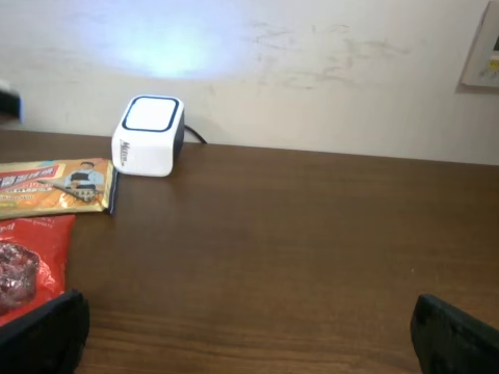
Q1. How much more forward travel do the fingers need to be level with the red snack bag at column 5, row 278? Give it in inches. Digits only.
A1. 5.4

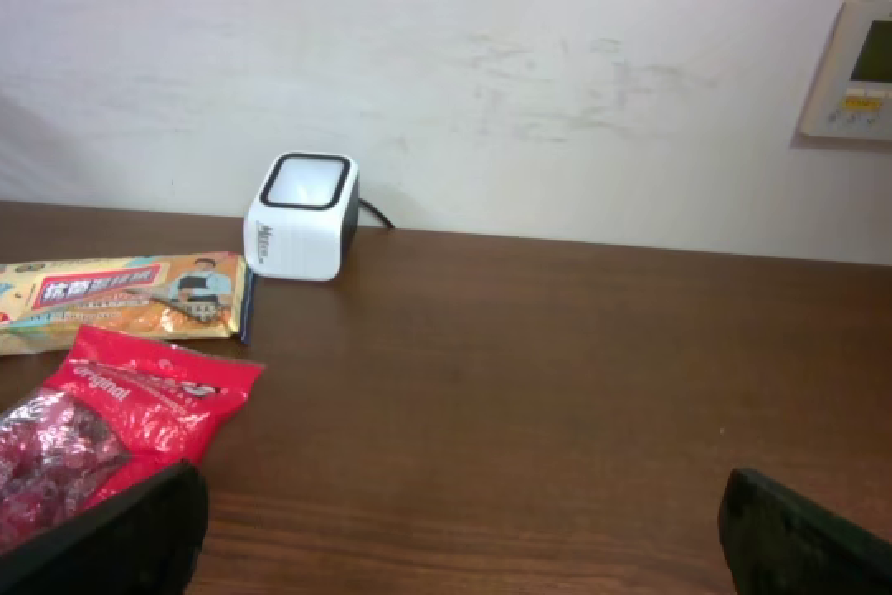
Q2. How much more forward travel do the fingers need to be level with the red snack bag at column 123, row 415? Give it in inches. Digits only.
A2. 6.1

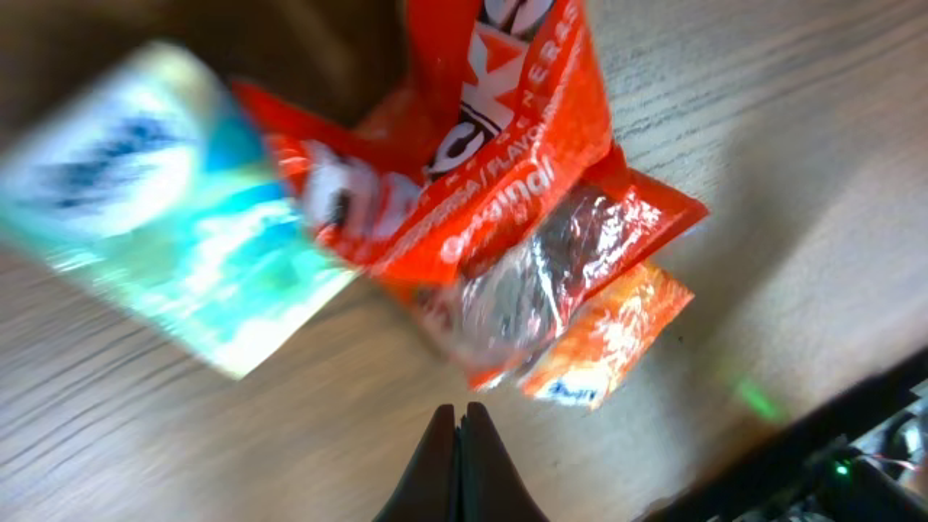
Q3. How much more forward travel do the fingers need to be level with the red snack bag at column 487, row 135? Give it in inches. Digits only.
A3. 1.4

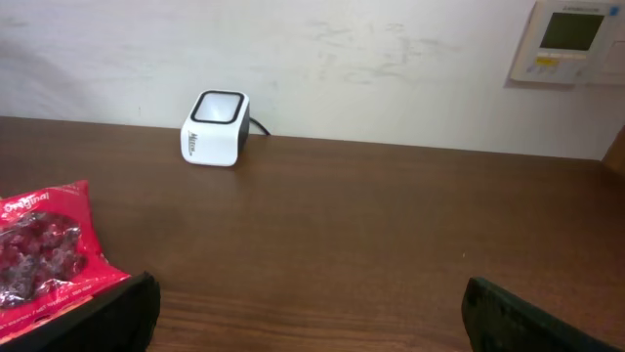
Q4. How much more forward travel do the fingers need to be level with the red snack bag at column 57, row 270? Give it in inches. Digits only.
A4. 5.0

